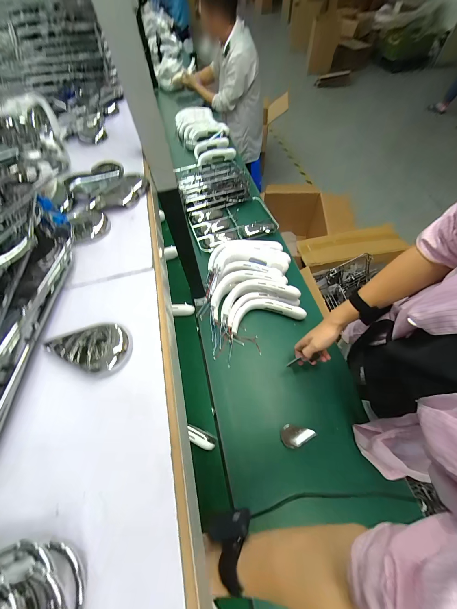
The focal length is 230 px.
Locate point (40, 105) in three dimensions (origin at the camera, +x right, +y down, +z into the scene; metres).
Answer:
(-0.341, -0.363, 0.414)

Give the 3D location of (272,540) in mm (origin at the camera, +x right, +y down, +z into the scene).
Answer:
(61, 327, 316)

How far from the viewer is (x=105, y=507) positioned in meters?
0.161

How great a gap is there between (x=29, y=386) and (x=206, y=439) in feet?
1.394

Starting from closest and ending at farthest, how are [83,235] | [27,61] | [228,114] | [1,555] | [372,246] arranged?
[1,555] < [83,235] < [27,61] < [372,246] < [228,114]

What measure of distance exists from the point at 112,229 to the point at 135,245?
0.040m

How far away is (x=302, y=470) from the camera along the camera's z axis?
0.515 metres

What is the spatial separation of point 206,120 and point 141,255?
158.2cm

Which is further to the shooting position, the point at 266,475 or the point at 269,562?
the point at 266,475

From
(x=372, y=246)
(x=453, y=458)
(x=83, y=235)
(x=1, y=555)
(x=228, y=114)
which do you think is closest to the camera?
(x=1, y=555)

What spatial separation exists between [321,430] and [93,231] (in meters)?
0.628

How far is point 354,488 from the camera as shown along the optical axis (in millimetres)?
476

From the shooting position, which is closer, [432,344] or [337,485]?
[432,344]

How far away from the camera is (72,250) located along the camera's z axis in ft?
0.926

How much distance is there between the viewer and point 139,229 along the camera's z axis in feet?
0.995

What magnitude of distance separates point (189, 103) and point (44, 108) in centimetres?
181.9

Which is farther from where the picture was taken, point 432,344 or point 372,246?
point 372,246

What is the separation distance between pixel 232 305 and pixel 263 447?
1.261 ft

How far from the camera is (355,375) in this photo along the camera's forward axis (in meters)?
0.596

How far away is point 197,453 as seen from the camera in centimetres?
52.2

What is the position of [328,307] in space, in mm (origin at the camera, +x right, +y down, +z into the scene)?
(549, 15, 1253)

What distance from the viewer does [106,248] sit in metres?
0.294

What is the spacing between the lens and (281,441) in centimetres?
54.4
